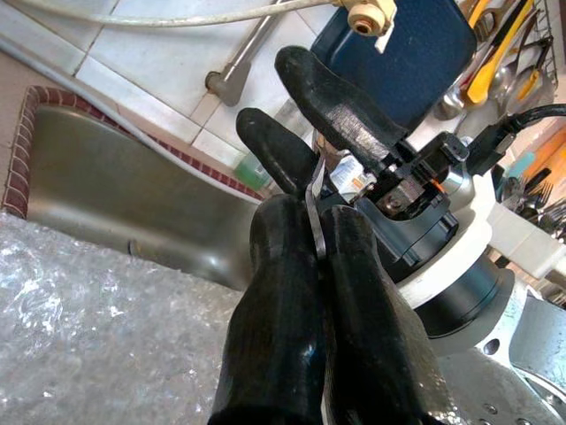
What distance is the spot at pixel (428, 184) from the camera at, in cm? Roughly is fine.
15cm
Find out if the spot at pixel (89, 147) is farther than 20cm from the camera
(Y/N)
Y
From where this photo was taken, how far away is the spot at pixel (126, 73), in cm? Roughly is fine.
49cm
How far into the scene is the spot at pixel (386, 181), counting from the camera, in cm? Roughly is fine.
15cm
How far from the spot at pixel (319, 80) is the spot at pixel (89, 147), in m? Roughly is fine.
0.38m
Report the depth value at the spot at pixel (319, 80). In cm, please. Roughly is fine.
15cm
